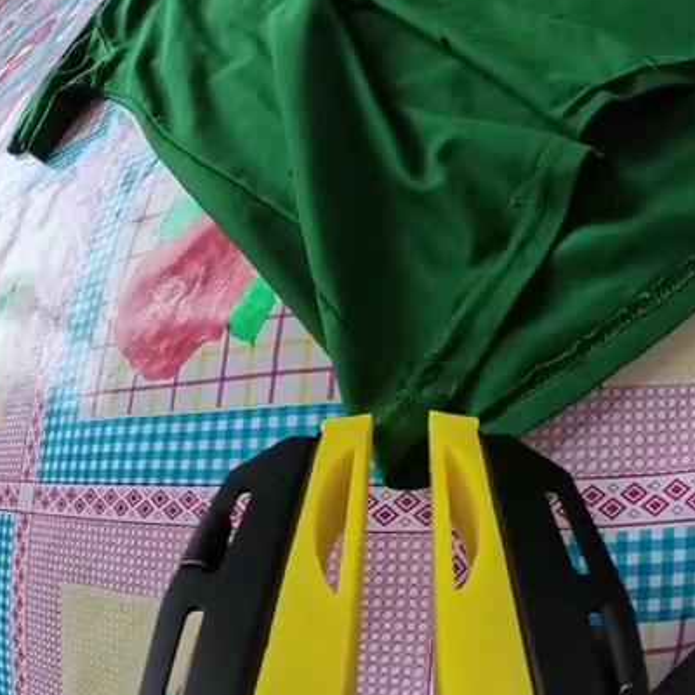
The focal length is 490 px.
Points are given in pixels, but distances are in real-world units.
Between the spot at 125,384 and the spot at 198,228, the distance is 10.2 cm.
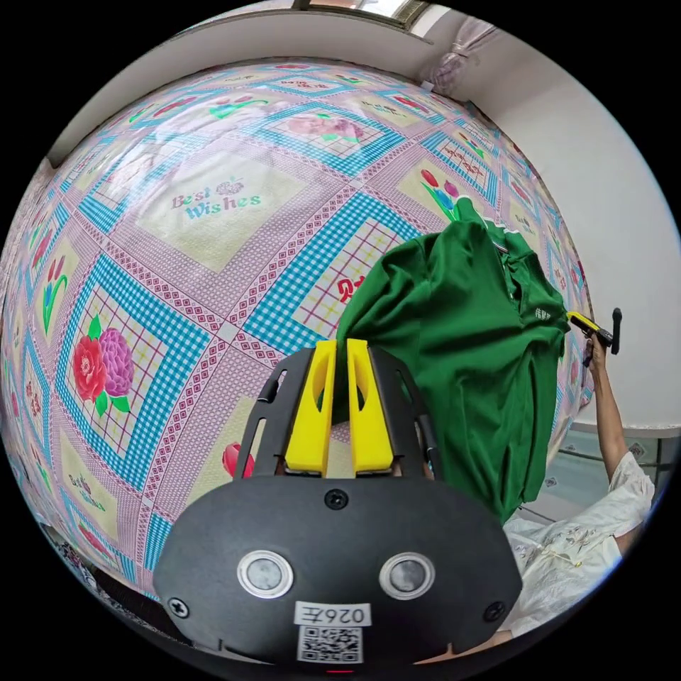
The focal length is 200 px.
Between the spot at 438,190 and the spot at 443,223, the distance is 9.7 cm.
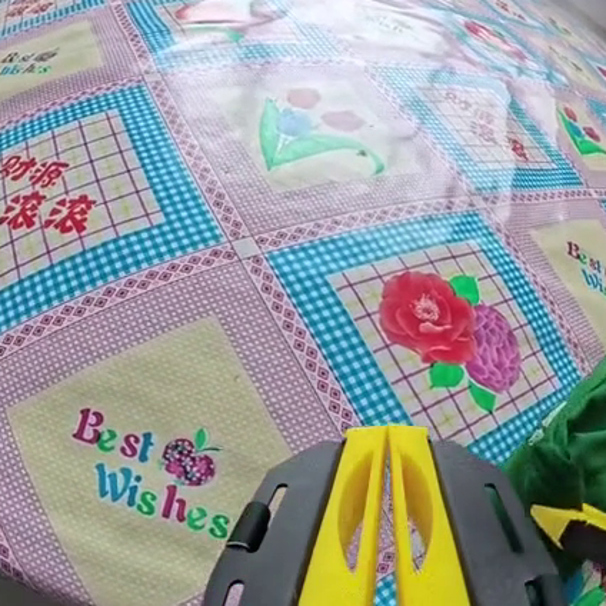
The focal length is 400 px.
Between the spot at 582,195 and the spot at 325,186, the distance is 41.9 cm.
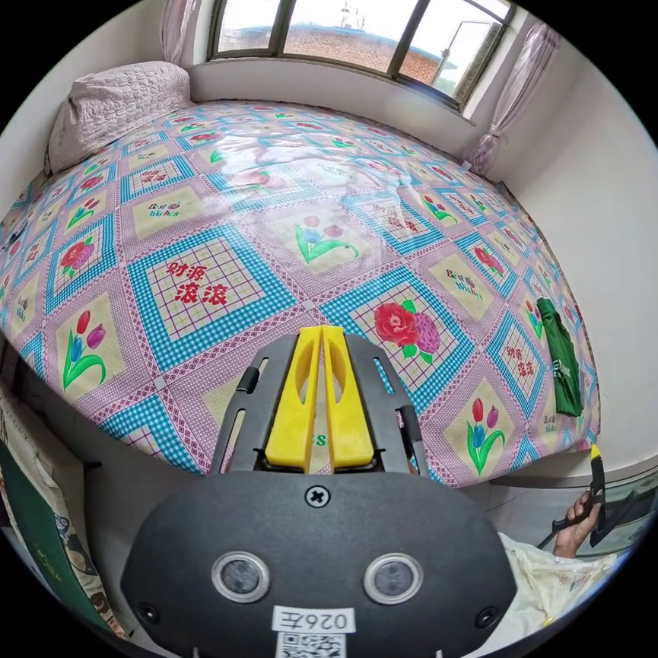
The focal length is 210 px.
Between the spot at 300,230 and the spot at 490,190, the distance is 176.5 cm.
